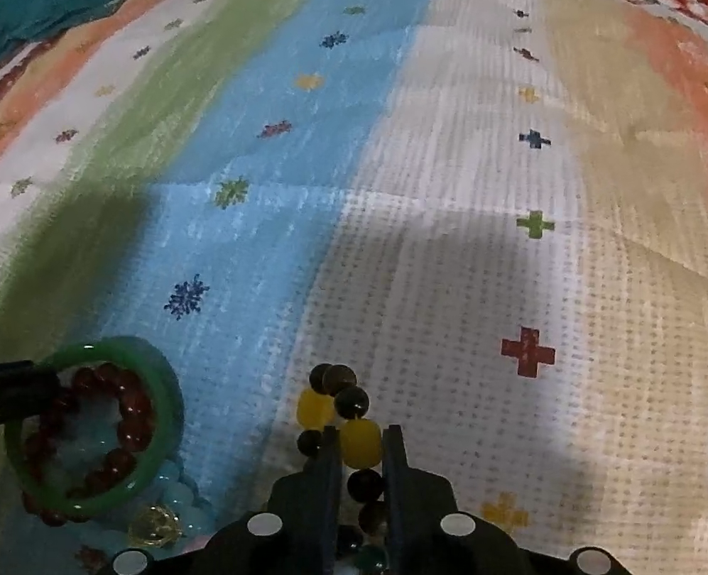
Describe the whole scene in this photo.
A dark gripper reaches in from the bottom edge over a cloth with wide stripes of blue, white, green, orange and tan, printed with small crosses and snowflake-like shapes. Its jaws are at a string of dark and yellow beads. To the left are a green ring, dark red beads and some pale blue beads.
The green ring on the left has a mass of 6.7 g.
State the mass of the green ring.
6.7 g
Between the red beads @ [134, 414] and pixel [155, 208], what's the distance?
11.6 centimeters.
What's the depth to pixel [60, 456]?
14.5 centimeters.
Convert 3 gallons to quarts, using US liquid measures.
3 US gallons is equal to 12 quarts.
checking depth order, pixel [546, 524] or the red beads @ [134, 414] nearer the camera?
Pixel [546, 524].
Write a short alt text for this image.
A gripper at a string of dark and yellow beads on a striped cloth, with a green ring and other beads nearby.
